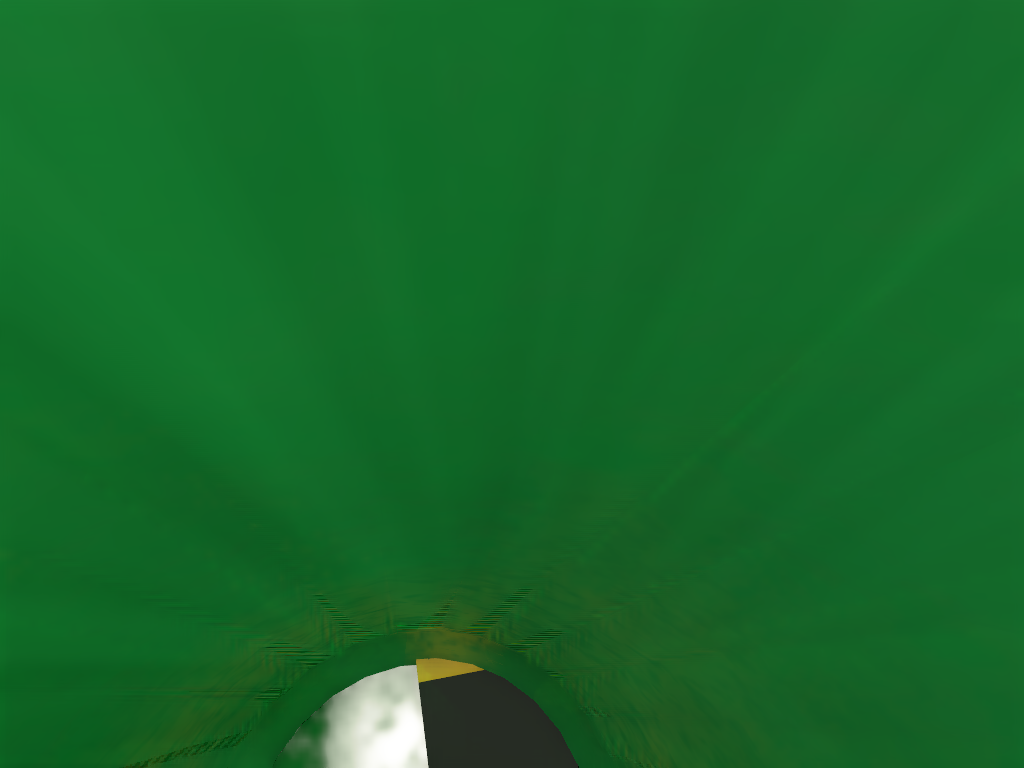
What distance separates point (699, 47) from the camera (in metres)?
0.101

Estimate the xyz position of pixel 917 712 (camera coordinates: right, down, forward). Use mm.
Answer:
(171, 138, 290)

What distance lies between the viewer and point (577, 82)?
10.5 centimetres

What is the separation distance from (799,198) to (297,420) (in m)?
0.148

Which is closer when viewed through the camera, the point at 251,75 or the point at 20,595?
the point at 251,75

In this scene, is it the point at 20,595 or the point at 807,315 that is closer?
the point at 807,315

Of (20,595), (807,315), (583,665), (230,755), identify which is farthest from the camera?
(230,755)

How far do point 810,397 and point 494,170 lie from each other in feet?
0.365

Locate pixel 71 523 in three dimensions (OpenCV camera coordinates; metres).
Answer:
(-0.130, 0.041, 0.203)

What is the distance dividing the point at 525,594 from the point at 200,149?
482 mm

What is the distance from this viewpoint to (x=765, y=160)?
0.386 ft

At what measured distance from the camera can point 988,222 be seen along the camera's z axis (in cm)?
12.1

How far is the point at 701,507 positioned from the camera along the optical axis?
0.891 ft

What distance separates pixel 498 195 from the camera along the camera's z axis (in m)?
0.127

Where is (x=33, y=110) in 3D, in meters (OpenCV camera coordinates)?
(-0.064, -0.036, 0.092)

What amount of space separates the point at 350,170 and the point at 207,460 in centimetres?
12.9

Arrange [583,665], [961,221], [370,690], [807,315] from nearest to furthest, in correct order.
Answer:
[961,221] → [807,315] → [583,665] → [370,690]

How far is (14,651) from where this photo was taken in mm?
246

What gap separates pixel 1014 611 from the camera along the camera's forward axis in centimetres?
21.6

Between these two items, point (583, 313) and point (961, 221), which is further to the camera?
point (583, 313)

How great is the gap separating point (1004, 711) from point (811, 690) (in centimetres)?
11.4

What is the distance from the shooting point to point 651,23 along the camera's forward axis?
0.316 ft

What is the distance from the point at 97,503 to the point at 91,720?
0.233 m
